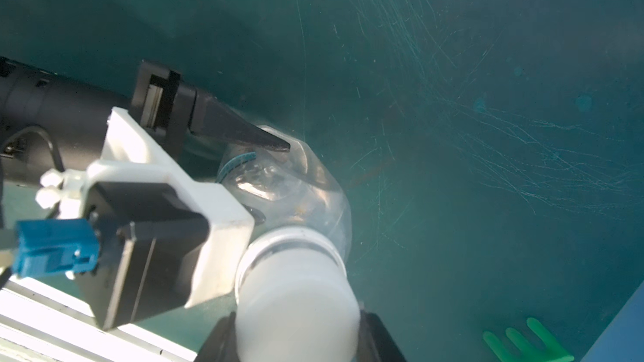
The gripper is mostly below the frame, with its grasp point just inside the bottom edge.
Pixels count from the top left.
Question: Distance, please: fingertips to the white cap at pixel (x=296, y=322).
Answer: 0.4 in

